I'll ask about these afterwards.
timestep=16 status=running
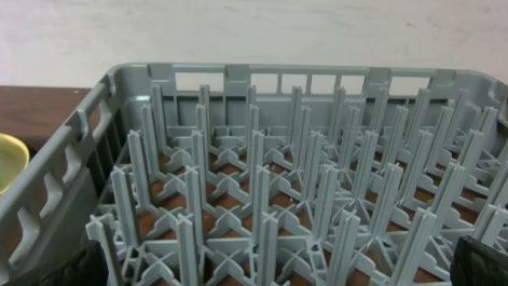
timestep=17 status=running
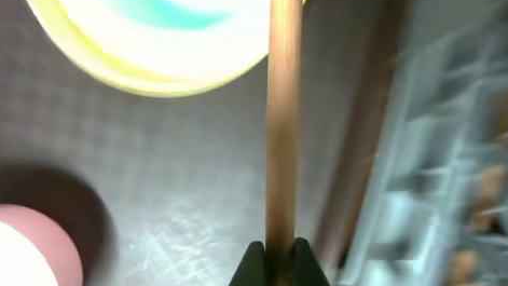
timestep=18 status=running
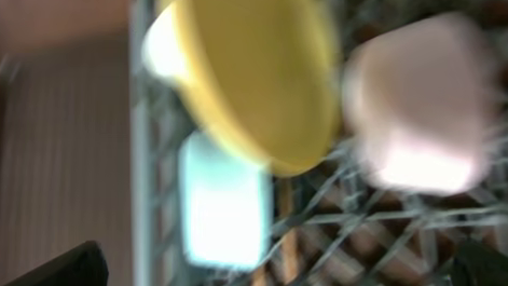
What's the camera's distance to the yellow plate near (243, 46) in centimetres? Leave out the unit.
21.1
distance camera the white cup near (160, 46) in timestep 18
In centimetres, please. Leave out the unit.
28.1
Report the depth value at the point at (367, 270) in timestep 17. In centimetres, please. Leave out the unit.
20.0
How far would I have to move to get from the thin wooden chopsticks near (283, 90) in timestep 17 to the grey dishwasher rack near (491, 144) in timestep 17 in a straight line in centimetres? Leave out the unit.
20.1
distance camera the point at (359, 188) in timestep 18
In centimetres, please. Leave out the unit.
29.9
